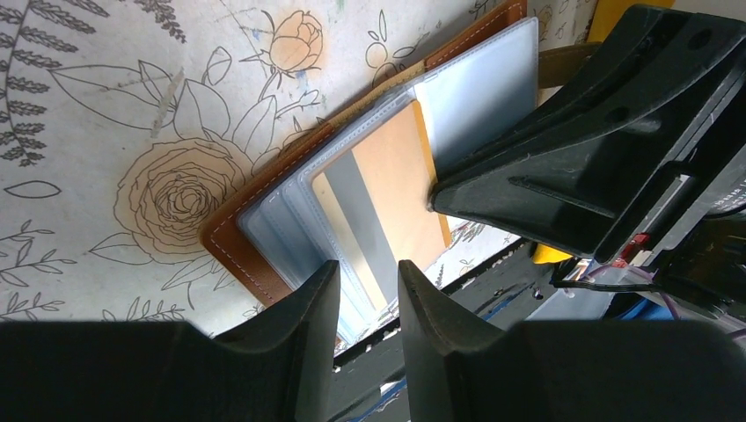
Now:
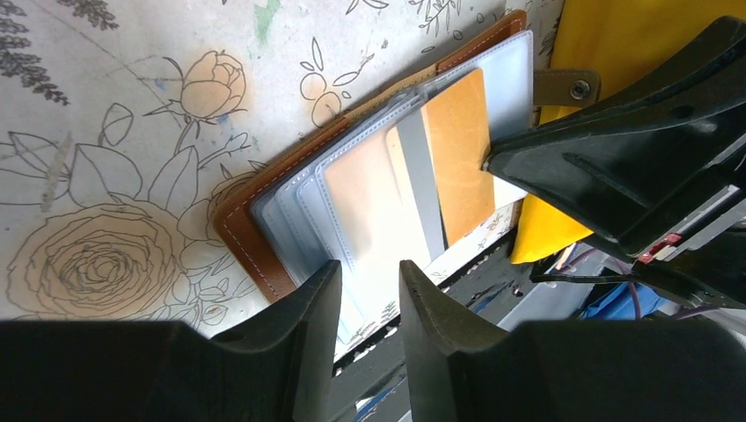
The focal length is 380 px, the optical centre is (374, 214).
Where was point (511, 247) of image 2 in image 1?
[534, 246]
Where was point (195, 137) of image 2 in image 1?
[277, 88]
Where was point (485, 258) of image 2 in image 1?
[509, 253]
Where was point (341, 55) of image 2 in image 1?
[402, 30]
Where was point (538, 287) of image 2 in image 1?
[559, 292]
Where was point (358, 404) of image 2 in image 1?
[382, 388]
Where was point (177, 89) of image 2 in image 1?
[268, 41]
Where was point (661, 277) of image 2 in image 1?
[681, 287]
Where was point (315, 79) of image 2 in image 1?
[378, 49]
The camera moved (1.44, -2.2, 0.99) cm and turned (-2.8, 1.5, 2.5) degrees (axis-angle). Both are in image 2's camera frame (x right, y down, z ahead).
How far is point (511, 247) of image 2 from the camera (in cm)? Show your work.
Match in image 1: (534, 246)
Lens distortion: small
Corrected for the turn = (534, 246) rotated by (2.8, -1.5, -2.5) degrees = (523, 220)
Disparity in y = 220 - 247 = -27 px
Pixels from centre = 220 - 214 = 6 px
Depth = (focal length * move down - pixels from centre * move ahead) / disparity = (380 * (-2.2) - 6 * 0.99) / (-27) = (-836 - 5.94) / (-27) = -841.94 / (-27) = 31.2 cm
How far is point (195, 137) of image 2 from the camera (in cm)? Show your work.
Match in image 1: (277, 88)
Lens distortion: small
Corrected for the turn = (277, 88) rotated by (2.8, -1.5, -2.5) degrees = (259, 71)
Disparity in y = 71 - 137 = -66 px
Pixels from centre = 71 - 214 = -143 px
Depth = (focal length * move down - pixels from centre * move ahead) / disparity = (380 * (-2.2) - (-143) * 0.99) / (-66) = (-836 - (-141.57)) / (-66) = -694.43 / (-66) = 10.5 cm
